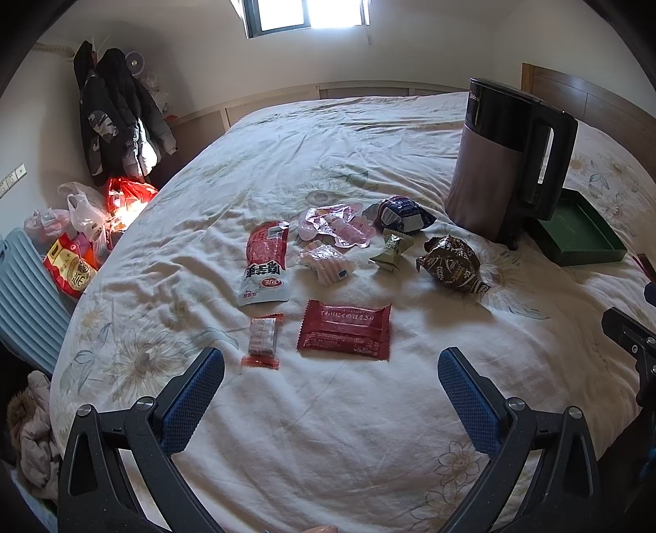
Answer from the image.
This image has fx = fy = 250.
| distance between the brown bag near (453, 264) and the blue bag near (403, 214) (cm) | 10.5 |
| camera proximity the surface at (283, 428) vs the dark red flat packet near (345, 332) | surface at (283, 428) |
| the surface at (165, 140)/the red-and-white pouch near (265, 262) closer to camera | red-and-white pouch near (265, 262) |
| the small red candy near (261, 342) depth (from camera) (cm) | 23.0 |
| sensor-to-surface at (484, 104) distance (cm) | 21.9 |
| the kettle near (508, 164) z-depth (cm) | 24.2 |
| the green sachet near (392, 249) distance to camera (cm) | 27.2 |
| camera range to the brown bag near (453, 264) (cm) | 24.1 |
